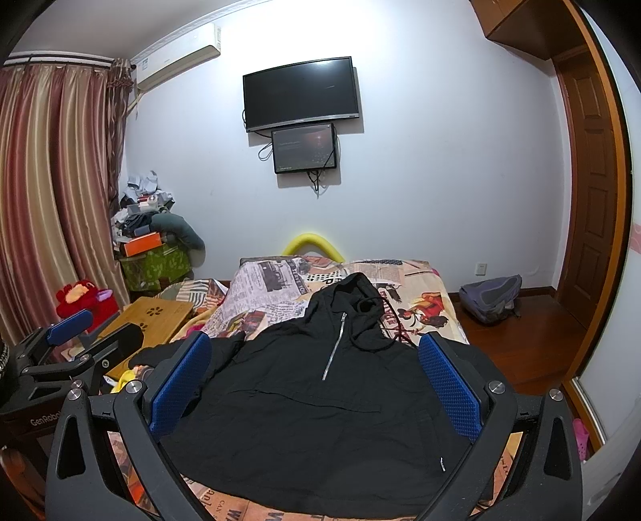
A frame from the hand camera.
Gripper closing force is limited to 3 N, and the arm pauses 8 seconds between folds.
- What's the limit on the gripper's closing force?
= The gripper's closing force is limited to 3 N.
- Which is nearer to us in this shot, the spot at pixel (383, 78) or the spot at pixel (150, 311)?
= spot at pixel (150, 311)
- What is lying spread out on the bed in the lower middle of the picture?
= It is a black hooded jacket with a zip at the neck.
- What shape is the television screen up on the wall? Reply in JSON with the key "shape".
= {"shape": "rectangular"}
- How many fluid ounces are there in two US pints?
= There are 32 US fluid ounces in two US pints.
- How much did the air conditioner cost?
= I can't tell its price from the photo.
